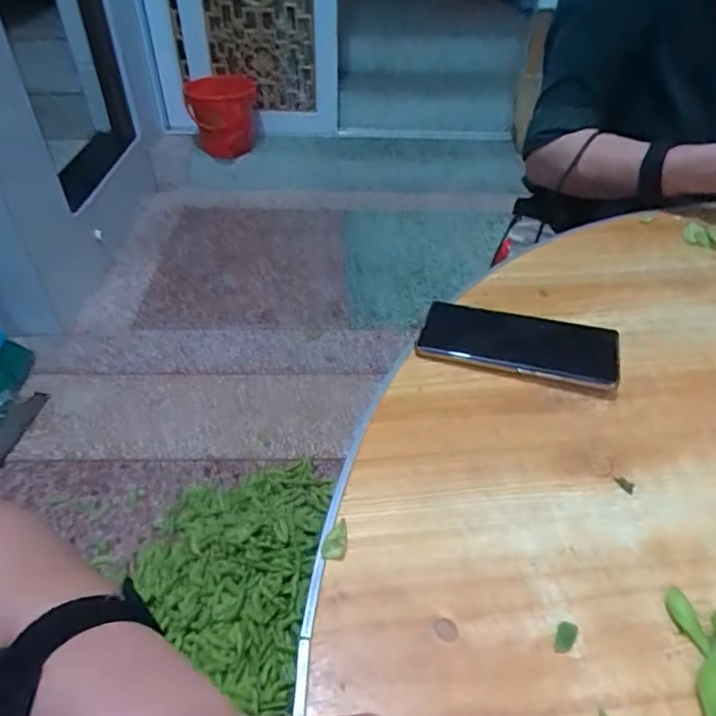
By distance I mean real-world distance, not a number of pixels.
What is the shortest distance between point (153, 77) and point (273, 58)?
1.875ft

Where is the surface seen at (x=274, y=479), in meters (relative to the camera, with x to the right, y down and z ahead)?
(-0.194, 0.283, 1.257)

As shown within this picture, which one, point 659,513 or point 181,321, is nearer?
point 659,513

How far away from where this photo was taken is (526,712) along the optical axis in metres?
0.270

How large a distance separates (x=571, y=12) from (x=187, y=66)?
198.0 centimetres

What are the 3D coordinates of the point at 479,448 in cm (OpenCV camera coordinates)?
(8.9, 6.6, 39.4)

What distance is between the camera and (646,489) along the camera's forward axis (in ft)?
1.208

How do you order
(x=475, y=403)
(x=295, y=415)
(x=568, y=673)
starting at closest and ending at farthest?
(x=568, y=673)
(x=475, y=403)
(x=295, y=415)

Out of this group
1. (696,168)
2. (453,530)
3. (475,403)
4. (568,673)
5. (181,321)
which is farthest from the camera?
(181,321)

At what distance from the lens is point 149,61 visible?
235.6 centimetres

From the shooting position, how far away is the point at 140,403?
1.468 m

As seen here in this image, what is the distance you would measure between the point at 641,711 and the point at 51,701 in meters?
0.270

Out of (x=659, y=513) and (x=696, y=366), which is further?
(x=696, y=366)

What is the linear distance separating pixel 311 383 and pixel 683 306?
111.5 cm

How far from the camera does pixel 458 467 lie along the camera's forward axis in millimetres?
381

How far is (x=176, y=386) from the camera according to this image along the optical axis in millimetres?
1519

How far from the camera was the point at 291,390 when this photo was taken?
1.514 m

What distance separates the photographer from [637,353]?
47.3 centimetres

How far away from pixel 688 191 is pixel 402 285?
1.258 meters

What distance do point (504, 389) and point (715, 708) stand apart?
23.5 centimetres

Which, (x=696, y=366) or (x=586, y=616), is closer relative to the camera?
(x=586, y=616)

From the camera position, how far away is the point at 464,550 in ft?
1.091

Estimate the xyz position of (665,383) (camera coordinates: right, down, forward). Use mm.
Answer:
(256, 21, 449)
